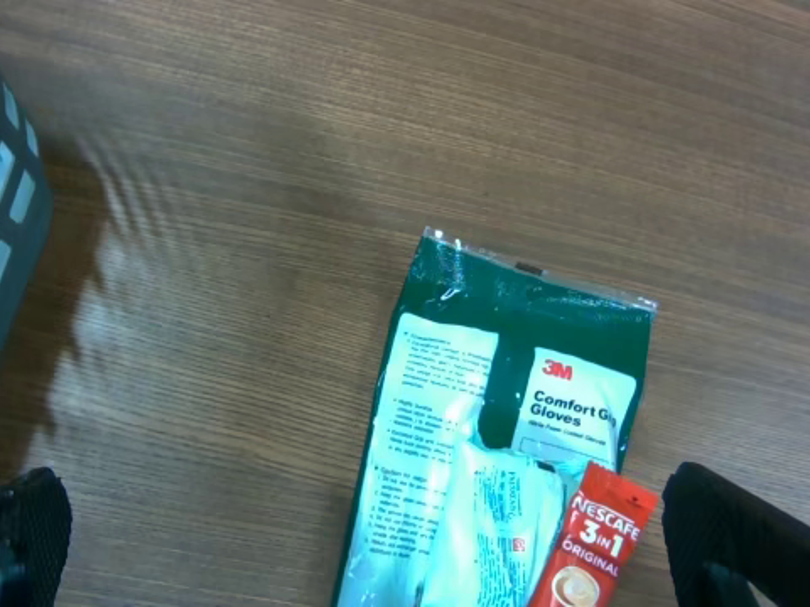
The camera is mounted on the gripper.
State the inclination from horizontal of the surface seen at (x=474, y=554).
Approximately 20°
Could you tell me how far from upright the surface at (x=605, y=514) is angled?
Approximately 78°
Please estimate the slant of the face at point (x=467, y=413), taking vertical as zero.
Approximately 87°
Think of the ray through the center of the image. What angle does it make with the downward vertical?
Approximately 17°
